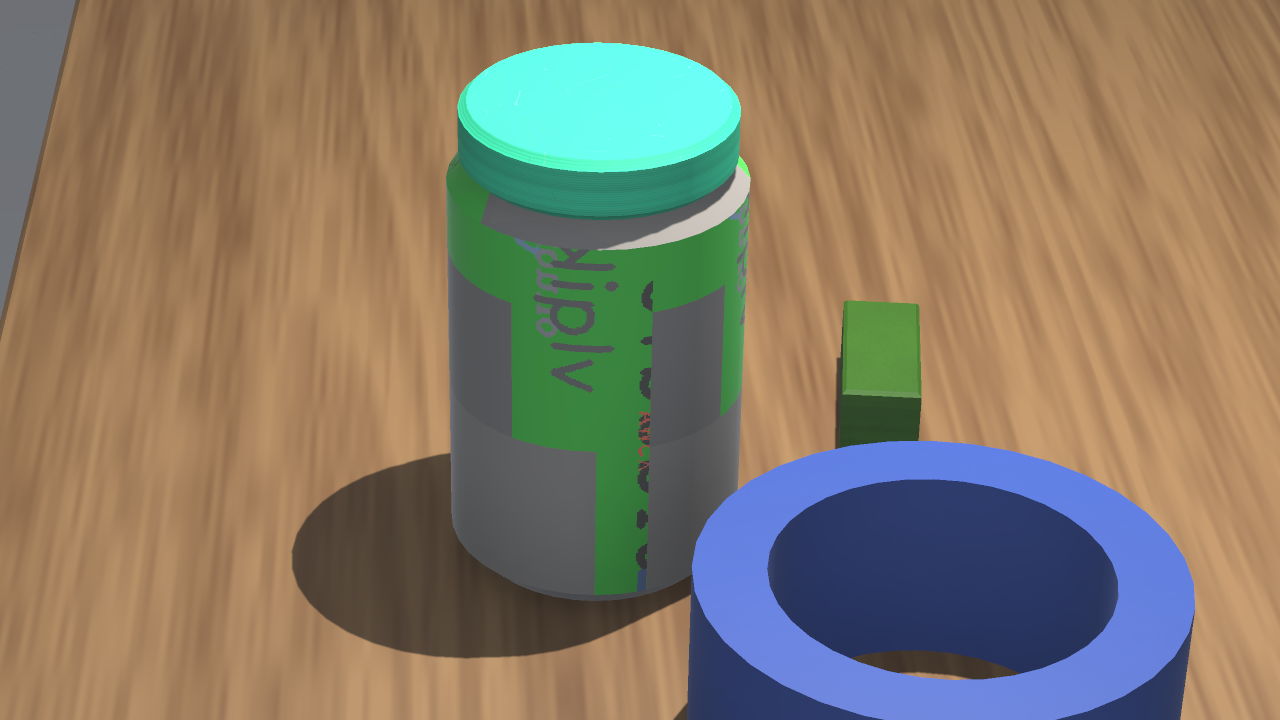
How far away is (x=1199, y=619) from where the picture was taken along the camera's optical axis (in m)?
0.740

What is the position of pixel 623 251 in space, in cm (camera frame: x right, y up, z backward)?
(-0.4, 2.4, -68.6)

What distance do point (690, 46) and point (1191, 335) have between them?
0.228 meters

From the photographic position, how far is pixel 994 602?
2.345ft

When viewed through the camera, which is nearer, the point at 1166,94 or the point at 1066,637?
the point at 1066,637

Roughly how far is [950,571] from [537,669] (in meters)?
0.098

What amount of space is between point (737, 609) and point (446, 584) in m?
0.112

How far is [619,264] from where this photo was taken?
688 mm

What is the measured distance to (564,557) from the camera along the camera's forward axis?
0.729 meters

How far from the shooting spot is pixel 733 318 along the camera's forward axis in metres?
0.718

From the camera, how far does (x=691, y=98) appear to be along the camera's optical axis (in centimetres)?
70.7

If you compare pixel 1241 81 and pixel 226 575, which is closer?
pixel 226 575

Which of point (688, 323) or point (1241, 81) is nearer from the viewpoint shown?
point (688, 323)

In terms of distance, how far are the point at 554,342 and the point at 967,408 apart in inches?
6.39

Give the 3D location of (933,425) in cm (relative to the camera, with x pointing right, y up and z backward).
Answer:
(7.7, -1.7, -81.3)

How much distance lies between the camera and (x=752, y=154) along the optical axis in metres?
0.946

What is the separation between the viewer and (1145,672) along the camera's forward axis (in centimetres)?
64.0

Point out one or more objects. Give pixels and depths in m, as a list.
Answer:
- jar [595,316]: 0.694 m
